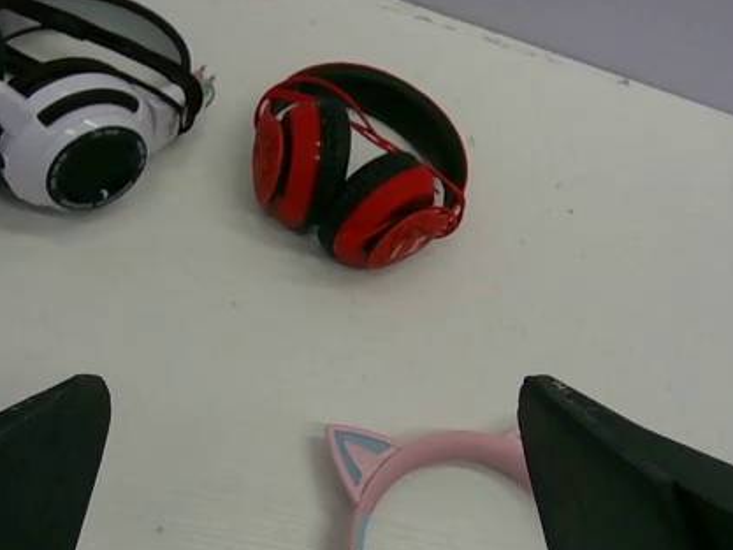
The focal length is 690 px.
the headband located at (433,448) distance from viewpoint (centimetres): 44.1
farther object (pixel (549,69) | pixel (43,16)): pixel (549,69)
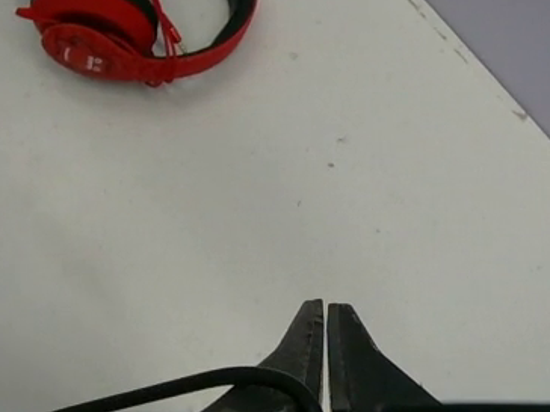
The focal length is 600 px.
pixel (485,184) distance from viewpoint (centimetres): 54.9
farther object (pixel (472,135) | pixel (165,67)): pixel (472,135)
